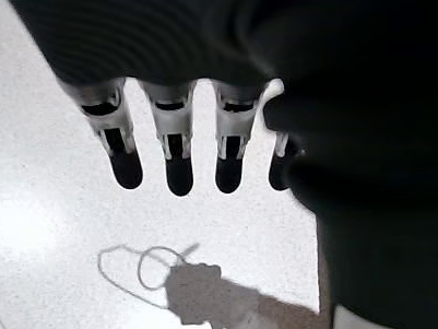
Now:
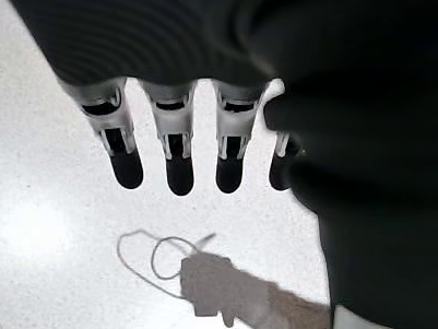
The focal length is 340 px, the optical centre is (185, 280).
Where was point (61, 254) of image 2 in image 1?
[54, 233]
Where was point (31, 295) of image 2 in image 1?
[21, 273]
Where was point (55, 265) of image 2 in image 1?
[47, 244]
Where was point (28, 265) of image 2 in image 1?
[20, 243]
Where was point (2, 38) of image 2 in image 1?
[4, 22]
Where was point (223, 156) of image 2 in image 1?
on the gripper
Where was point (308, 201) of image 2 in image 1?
on the gripper
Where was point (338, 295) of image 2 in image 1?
on the gripper
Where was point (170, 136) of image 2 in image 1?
on the gripper
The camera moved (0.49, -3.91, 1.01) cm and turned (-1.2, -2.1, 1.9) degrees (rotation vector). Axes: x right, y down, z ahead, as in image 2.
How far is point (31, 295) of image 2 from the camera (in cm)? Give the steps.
In image 1: (21, 273)
Lens distortion: small
With the camera's turn undone = (21, 273) rotated by (1.2, 2.1, -1.9) degrees = (36, 271)
Shift in y = 271 - 295 = -24 px
Pixels from centre = 271 - 280 = -9 px
Depth = (focal length * move down - pixels from centre * move ahead) / shift = (340 * (-3.91) - (-9) * 1.01) / (-24) = (-1329.4 - (-9.09)) / (-24) = -1320.31 / (-24) = 55.0 cm
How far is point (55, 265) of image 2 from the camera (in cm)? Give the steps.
In image 1: (47, 244)
Lens distortion: small
With the camera's turn undone = (47, 244) rotated by (1.2, 2.1, -1.9) degrees = (60, 242)
Shift in y = 242 - 265 = -23 px
Pixels from centre = 242 - 280 = -38 px
Depth = (focal length * move down - pixels from centre * move ahead) / shift = (340 * (-3.91) - (-38) * 1.01) / (-23) = (-1329.4 - (-38.38)) / (-23) = -1291.02 / (-23) = 56.1 cm
